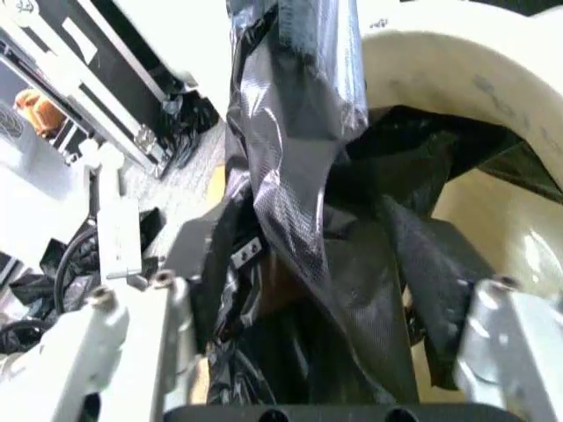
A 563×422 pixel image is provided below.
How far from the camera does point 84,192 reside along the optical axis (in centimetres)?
155.6

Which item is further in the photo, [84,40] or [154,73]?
[154,73]

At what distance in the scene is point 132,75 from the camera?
3.685 feet

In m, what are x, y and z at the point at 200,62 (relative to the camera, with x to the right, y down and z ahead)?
(-0.217, -0.309, 0.783)

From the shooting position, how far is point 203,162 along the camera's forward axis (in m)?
1.16

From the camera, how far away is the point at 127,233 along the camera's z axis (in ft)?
0.70

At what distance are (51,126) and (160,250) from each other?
1487 millimetres

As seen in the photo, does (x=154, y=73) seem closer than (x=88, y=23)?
No

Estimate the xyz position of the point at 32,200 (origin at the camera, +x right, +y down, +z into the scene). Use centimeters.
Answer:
(-119.6, -4.1, 137.1)

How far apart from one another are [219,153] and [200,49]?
0.41 m

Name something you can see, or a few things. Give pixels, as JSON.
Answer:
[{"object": "garbage bag", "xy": [299, 176]}]

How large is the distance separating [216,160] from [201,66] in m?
0.36

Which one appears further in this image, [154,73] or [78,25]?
[154,73]

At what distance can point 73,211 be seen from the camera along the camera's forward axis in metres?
1.49

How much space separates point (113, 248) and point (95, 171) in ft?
5.85

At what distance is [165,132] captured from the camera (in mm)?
1243

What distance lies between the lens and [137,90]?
1.15m

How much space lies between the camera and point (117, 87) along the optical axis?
1089 millimetres
